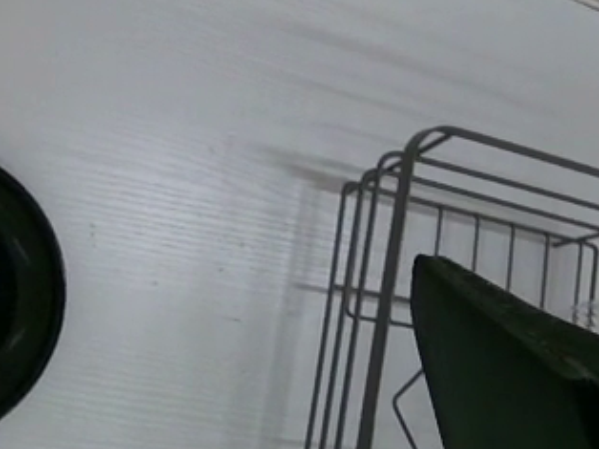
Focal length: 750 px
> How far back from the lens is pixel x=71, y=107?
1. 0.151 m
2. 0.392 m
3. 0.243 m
2. 0.392 m
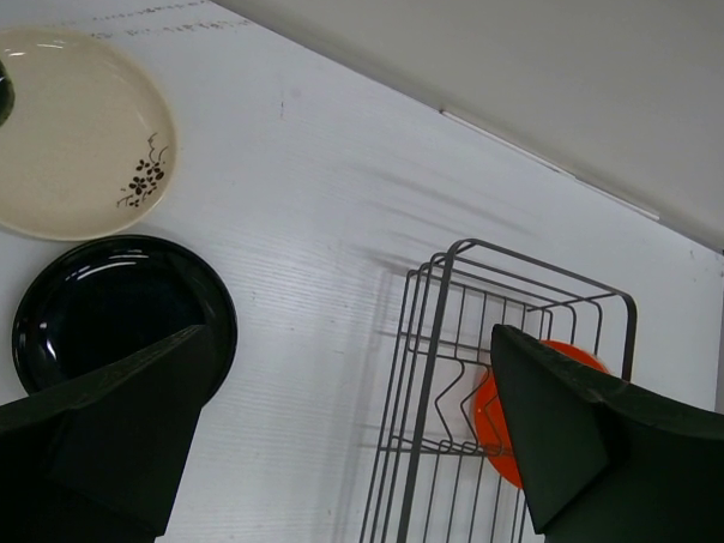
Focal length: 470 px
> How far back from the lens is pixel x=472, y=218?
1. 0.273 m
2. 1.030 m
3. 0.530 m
3. 0.530 m
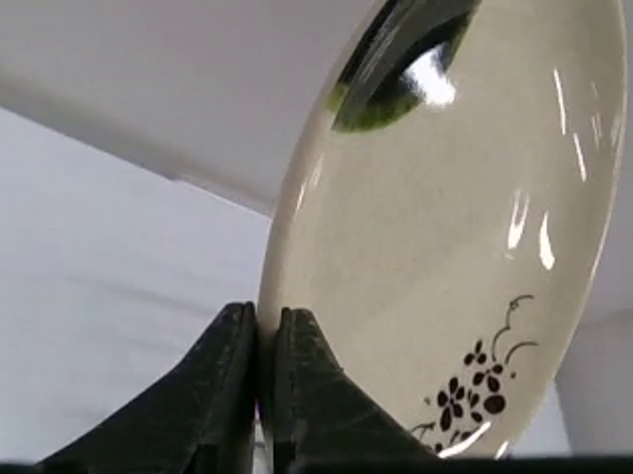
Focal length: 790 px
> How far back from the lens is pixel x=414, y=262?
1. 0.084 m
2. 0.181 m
2. 0.181 m
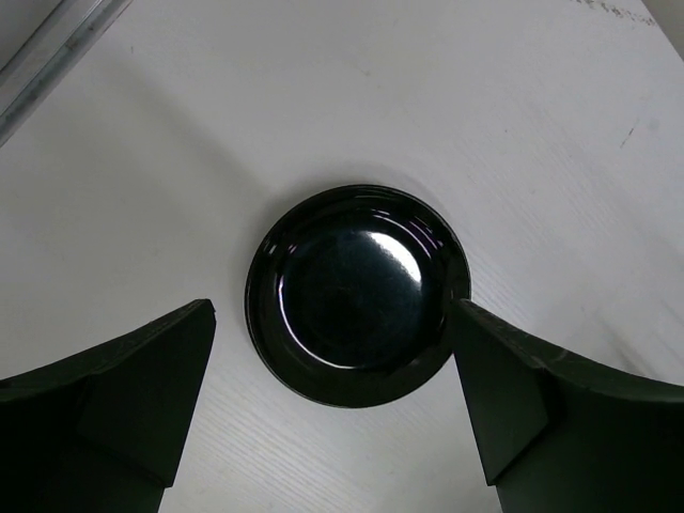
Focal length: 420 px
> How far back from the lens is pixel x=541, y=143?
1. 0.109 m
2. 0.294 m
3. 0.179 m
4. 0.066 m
2. 0.294 m
